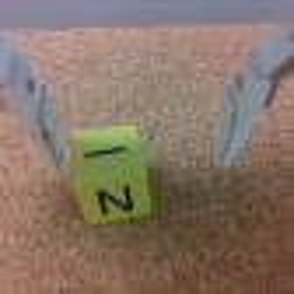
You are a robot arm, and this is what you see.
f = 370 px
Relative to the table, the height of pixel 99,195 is one inch.
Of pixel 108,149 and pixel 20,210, pixel 20,210 is lower.
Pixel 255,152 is zero inches above the table.
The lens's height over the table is seven inches.
